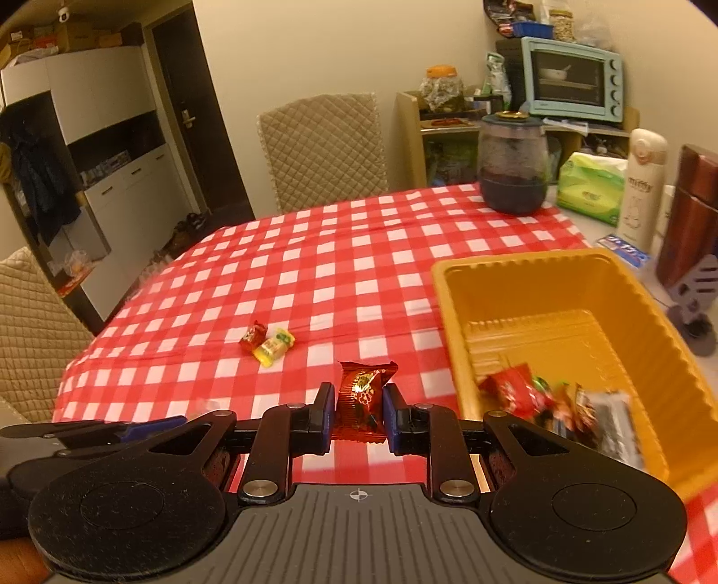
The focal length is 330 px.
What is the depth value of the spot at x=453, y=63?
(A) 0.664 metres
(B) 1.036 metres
(B)

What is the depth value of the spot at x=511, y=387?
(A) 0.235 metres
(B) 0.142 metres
(A)

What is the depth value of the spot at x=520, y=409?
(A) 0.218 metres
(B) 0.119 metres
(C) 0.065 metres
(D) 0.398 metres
(A)

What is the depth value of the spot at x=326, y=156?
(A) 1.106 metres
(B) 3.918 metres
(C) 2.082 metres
(A)

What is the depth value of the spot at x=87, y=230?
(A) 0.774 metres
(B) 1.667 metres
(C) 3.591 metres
(B)

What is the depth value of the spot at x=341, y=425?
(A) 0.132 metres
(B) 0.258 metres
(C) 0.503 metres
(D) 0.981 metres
(A)

